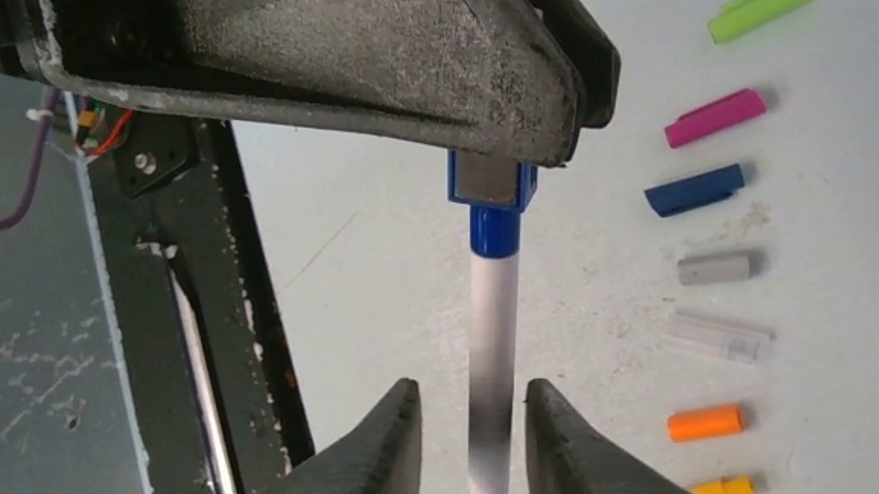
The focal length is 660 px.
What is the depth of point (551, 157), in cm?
8.9
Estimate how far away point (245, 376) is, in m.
0.408
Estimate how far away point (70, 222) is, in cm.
48.5
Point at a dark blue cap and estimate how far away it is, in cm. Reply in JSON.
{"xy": [704, 189], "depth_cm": 28.6}
